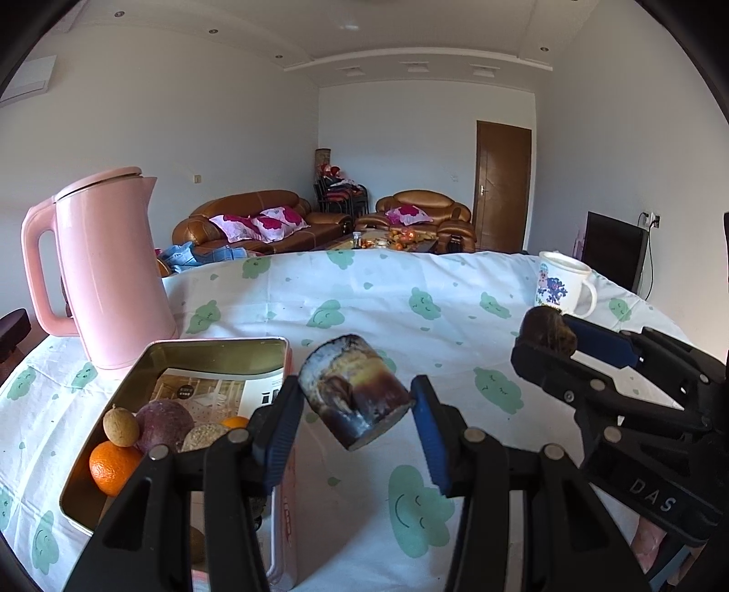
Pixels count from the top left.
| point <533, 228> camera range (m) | 3.5 |
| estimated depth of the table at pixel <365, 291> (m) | 0.4 |
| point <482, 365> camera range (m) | 0.3 |
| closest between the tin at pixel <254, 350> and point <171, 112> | tin at pixel <254, 350> |
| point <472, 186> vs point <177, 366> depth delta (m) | 3.4 |
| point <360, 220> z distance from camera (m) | 3.4 |
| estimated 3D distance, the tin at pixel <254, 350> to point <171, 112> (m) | 3.0 |
